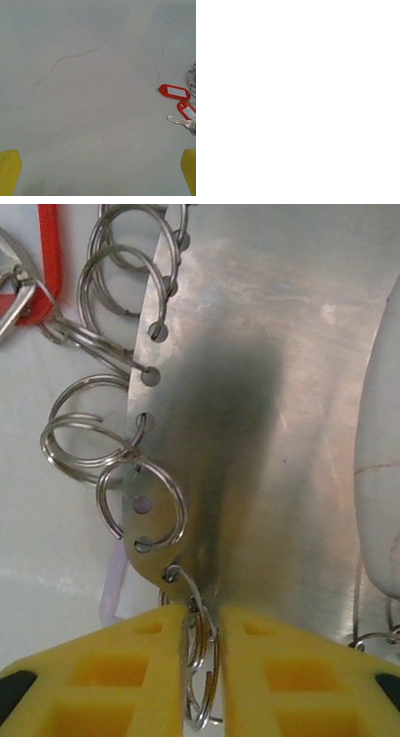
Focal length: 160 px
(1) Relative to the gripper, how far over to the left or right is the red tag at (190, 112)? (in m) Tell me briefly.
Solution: About 0.128 m to the right, I think.
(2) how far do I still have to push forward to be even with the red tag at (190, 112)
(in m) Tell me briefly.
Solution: About 0.127 m along the axis.
